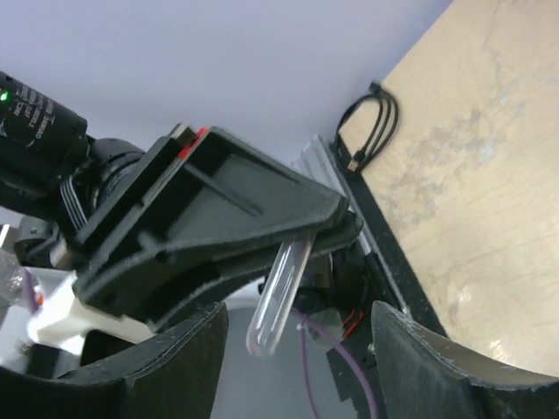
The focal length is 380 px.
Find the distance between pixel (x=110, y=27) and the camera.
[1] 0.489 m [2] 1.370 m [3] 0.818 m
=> 1
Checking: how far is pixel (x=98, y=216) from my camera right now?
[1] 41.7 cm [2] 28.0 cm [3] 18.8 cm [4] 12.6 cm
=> 3
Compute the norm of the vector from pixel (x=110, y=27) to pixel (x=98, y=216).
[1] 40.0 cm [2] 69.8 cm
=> 1
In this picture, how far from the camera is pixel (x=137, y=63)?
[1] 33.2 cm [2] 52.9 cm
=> 2
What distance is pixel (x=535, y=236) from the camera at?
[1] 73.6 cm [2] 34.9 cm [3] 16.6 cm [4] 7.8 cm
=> 2
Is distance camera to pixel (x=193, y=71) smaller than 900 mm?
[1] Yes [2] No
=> 1
